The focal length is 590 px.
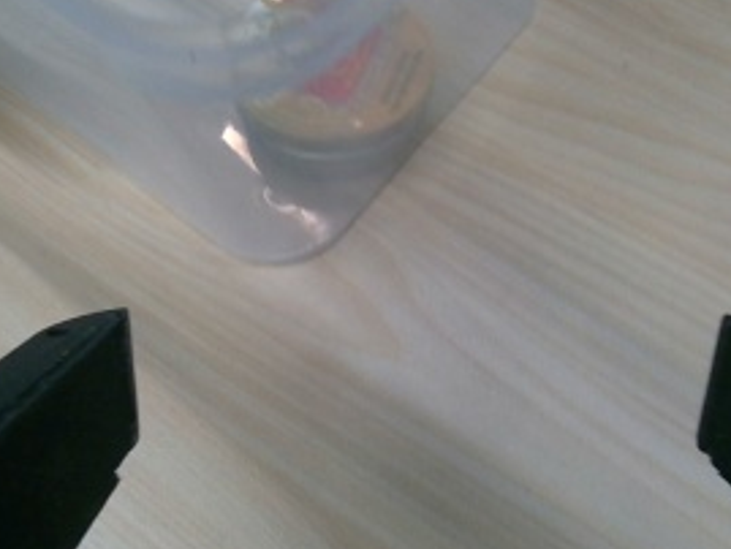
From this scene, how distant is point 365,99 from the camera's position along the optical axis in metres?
0.228

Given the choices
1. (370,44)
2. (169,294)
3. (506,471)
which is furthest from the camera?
(370,44)

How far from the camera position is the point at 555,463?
177 mm

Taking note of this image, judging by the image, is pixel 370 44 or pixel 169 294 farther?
pixel 370 44

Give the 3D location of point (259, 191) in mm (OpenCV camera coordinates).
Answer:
(-38, -30, 212)

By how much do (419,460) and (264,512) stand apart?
0.048 metres

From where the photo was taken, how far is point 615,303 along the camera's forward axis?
0.648 feet

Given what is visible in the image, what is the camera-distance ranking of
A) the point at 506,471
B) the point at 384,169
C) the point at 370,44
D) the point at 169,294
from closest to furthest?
the point at 506,471 < the point at 169,294 < the point at 384,169 < the point at 370,44

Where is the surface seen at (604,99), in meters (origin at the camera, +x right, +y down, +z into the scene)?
(0.093, -0.068, 0.231)

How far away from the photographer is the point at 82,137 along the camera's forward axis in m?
0.220

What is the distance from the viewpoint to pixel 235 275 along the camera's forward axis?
19.9 centimetres

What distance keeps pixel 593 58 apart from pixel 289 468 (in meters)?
0.196

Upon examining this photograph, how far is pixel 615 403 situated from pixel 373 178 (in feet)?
0.362

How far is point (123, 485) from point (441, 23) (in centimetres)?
20.8

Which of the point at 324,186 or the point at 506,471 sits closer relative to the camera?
the point at 506,471

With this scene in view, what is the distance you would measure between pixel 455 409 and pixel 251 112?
0.132m

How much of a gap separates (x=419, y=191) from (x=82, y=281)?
0.120 m

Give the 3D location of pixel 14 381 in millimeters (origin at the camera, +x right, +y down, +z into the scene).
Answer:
(-41, 13, 68)

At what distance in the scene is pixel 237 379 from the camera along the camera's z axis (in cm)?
18.5

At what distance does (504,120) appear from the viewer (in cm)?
22.6

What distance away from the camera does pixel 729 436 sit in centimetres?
8.8

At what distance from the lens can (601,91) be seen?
9.17 inches

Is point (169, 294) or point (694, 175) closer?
point (169, 294)
